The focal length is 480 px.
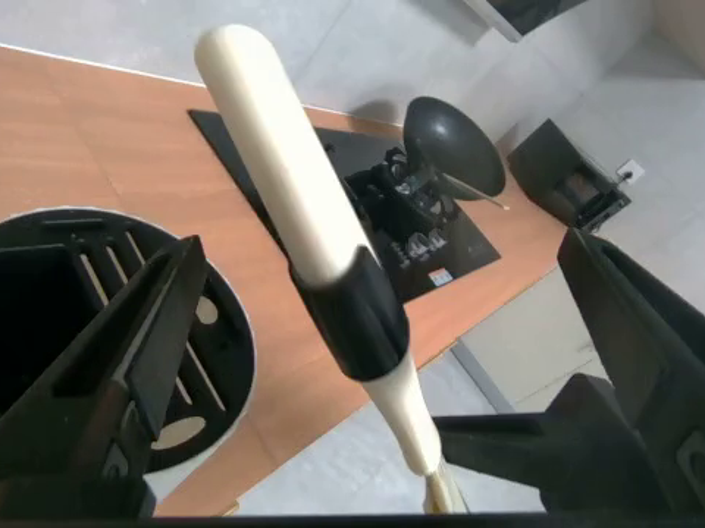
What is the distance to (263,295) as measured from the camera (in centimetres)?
57.2

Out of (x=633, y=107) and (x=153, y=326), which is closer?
(x=153, y=326)

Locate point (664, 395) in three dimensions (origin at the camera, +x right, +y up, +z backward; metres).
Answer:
(0.054, -0.023, -0.081)

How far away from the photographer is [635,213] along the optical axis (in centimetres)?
159.3

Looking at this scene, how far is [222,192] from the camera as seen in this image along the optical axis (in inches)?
23.84

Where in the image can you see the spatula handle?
(278,162)

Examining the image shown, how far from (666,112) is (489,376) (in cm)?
113.9

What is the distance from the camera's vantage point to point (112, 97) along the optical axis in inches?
23.01

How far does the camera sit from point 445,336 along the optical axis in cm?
69.7

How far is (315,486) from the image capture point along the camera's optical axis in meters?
1.381

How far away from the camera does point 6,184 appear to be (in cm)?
43.9

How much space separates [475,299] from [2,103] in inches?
28.12

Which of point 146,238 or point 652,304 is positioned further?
point 146,238

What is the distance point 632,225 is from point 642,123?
336mm

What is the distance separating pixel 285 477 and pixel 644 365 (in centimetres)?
138.3

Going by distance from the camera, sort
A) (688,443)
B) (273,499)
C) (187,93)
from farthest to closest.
1. (273,499)
2. (187,93)
3. (688,443)

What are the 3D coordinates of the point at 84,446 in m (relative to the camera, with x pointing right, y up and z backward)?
(-0.039, -0.027, -0.068)

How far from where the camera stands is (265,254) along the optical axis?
0.617 meters
